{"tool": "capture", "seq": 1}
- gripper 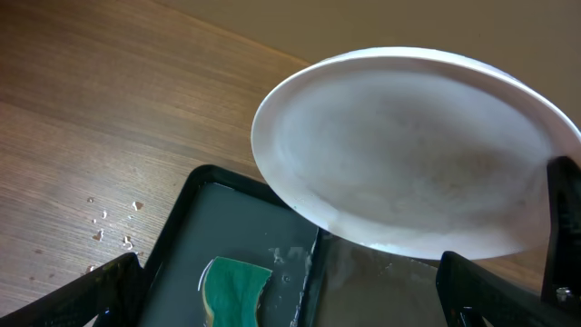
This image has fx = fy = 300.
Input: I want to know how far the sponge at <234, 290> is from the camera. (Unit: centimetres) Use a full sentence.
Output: The z-distance from the camera to the sponge at <234, 290> is 34.0 cm.
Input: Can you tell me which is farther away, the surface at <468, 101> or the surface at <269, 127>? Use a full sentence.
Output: For the surface at <468, 101> versus the surface at <269, 127>, the deeper object is the surface at <269, 127>.
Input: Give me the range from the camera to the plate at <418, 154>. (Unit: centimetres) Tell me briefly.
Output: The plate at <418, 154> is at a depth of 19.0 cm.
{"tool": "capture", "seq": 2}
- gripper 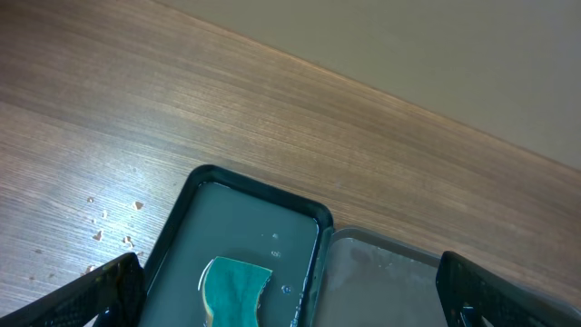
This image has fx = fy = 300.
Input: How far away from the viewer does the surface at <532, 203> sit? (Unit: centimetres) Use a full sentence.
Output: The distance between the camera and the surface at <532, 203> comes out to 49.9 cm.
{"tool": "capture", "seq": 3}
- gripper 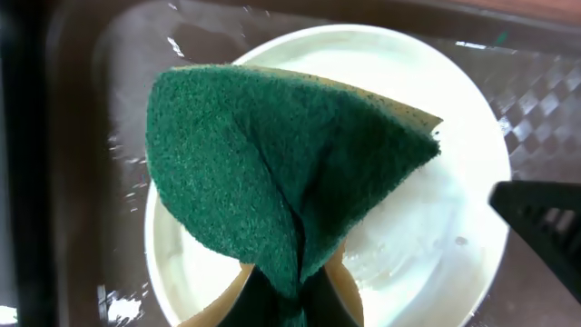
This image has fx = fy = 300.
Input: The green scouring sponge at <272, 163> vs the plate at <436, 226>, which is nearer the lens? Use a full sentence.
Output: Between the plate at <436, 226> and the green scouring sponge at <272, 163>, the nearer to the camera turns out to be the green scouring sponge.
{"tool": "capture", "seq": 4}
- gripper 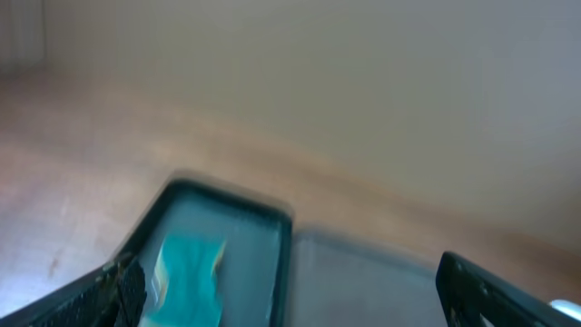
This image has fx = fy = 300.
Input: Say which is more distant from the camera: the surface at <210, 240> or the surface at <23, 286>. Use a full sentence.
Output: Between the surface at <210, 240> and the surface at <23, 286>, the greater distance from the camera belongs to the surface at <210, 240>.
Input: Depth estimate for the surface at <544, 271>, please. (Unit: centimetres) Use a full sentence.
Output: From the lens, the surface at <544, 271> is about 65.1 cm away.
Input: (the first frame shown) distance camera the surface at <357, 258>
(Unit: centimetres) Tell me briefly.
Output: The surface at <357, 258> is at a depth of 39.1 cm.
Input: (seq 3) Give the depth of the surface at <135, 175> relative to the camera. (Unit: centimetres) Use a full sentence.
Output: The camera sees the surface at <135, 175> at a depth of 13.7 cm.
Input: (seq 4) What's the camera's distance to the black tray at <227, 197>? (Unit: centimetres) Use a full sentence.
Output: The z-distance from the camera to the black tray at <227, 197> is 44.7 cm.
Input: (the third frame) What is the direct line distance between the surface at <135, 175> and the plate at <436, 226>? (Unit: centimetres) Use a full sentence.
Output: distance from the surface at <135, 175> to the plate at <436, 226> is roughly 16.9 cm
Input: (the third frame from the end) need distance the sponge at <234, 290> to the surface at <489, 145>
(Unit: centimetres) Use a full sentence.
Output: The distance separating the sponge at <234, 290> and the surface at <489, 145> is roughly 50.8 cm.
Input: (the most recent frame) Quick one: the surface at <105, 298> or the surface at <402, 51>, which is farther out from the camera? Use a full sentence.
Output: Seen from the camera, of the surface at <402, 51> and the surface at <105, 298> the further one is the surface at <402, 51>.
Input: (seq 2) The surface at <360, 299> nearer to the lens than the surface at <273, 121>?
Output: yes
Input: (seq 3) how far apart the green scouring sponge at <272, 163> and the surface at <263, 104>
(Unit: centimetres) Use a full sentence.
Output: The actual distance between the green scouring sponge at <272, 163> and the surface at <263, 104> is close to 1.5 cm.
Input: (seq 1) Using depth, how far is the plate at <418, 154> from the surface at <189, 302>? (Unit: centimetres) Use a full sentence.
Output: The estimated distance from the surface at <189, 302> to the plate at <418, 154> is 28.9 cm.
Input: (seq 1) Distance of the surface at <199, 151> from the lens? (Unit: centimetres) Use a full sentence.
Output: The estimated depth of the surface at <199, 151> from the camera is 41.6 cm.
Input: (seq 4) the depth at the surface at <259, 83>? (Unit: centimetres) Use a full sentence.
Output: The range from the camera to the surface at <259, 83> is 63.2 cm.
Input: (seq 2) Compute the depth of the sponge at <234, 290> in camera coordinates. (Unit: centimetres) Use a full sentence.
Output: The sponge at <234, 290> lies at roughly 32.1 cm from the camera.
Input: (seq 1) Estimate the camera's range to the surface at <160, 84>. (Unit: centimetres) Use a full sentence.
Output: The range from the camera to the surface at <160, 84> is 45.2 cm.
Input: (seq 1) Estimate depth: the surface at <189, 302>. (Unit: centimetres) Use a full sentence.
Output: Relative to the camera, the surface at <189, 302> sits at a depth of 32.8 cm.
